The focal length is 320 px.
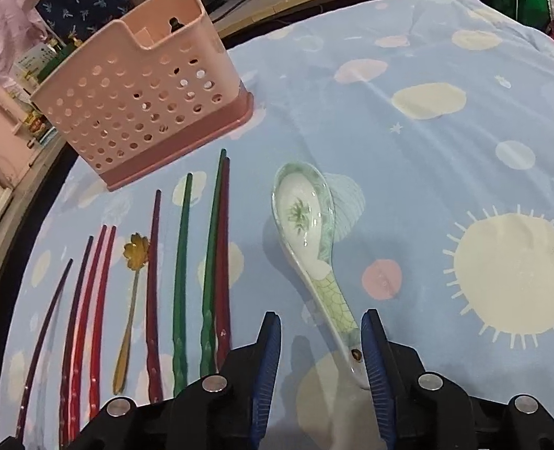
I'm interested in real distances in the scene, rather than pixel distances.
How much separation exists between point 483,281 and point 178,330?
0.523 feet

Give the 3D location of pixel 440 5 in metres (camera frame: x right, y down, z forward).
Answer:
(0.192, -0.283, 0.300)

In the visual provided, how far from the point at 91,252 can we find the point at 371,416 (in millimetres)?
279

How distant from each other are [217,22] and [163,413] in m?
0.71

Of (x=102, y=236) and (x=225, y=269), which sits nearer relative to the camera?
(x=225, y=269)

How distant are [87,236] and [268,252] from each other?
22.9 centimetres

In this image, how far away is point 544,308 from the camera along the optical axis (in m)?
0.10

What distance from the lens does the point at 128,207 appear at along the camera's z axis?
286 millimetres

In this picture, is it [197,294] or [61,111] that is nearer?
[197,294]

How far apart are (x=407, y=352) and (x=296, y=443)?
70 millimetres

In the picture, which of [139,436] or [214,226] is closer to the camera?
[139,436]

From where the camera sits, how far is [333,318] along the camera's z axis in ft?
0.45

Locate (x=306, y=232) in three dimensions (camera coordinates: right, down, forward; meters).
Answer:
(0.015, 0.004, 0.161)

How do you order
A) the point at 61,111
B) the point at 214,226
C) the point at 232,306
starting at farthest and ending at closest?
the point at 61,111 > the point at 214,226 > the point at 232,306

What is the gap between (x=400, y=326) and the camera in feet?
0.41

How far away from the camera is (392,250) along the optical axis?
0.478 ft

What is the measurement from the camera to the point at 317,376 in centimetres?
12.8

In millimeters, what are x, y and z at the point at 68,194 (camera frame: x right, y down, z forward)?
(-306, -48, 400)

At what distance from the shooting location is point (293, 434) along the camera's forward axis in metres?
0.12

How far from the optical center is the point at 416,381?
0.07 meters

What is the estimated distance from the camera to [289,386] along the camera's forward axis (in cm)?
13.1

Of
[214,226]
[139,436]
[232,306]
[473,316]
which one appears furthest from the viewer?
[214,226]

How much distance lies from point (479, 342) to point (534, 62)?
0.23 metres
